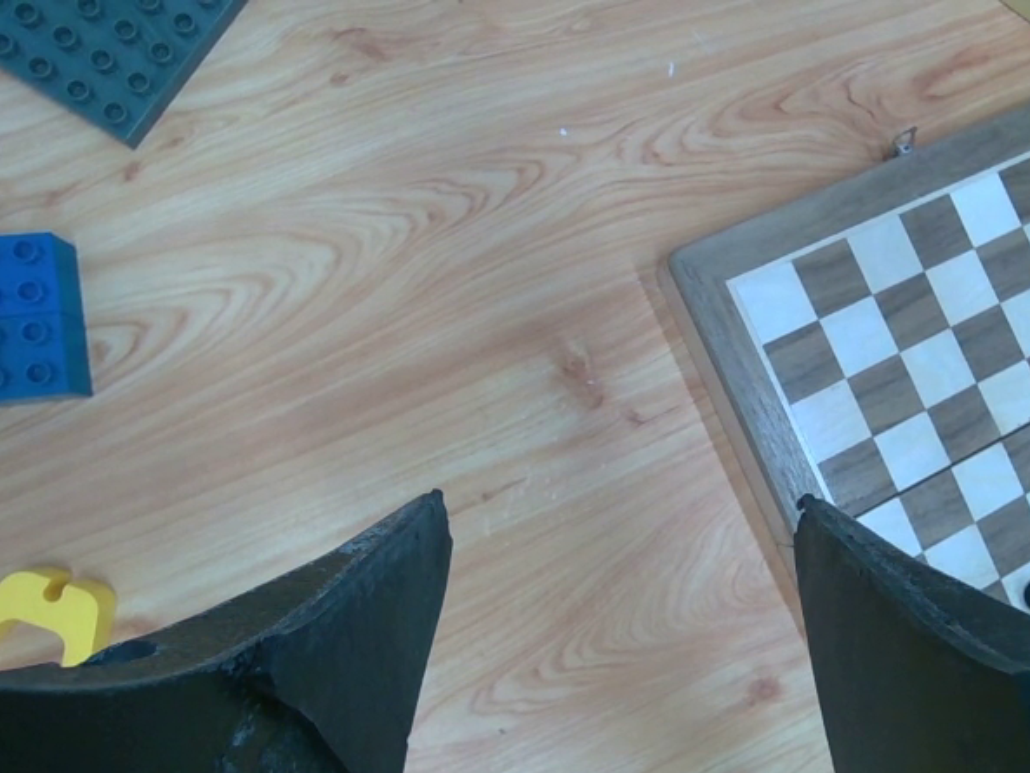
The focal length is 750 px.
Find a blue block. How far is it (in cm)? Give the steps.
Position in the image: (28, 348)
Opposite edges: (24, 317), (31, 398)
Span in pixels = sqrt((31 - 24)**2 + (398 - 317)**2) = 81 px
Actual span ~ 3.1 cm
Depth = focal length * actual span / span in pixels = 750 * 3.1 / 81 = 28.7 cm
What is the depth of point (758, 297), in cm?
34.1
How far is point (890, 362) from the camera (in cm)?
35.1
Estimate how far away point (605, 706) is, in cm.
33.8
